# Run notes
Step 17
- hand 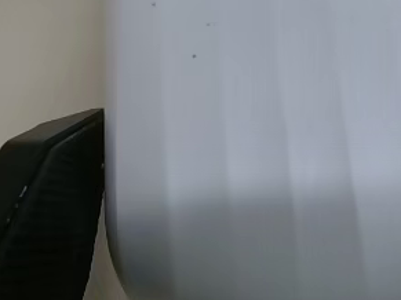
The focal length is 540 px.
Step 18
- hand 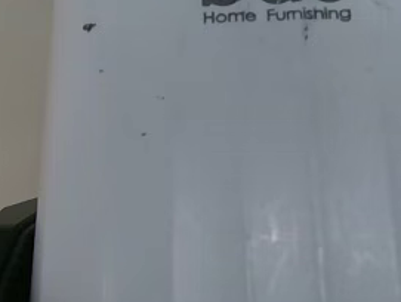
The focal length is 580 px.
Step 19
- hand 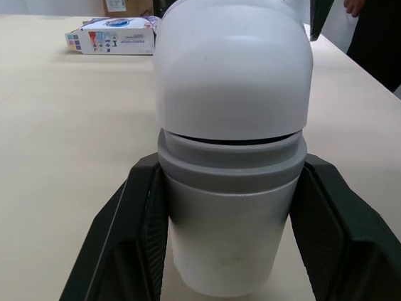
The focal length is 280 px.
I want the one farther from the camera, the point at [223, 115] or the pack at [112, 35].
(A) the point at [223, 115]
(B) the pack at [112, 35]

B

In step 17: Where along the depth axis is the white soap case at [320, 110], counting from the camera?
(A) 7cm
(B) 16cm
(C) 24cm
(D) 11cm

A

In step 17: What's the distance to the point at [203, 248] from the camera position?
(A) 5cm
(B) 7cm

B

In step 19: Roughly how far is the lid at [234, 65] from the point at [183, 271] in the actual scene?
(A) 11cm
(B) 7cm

B

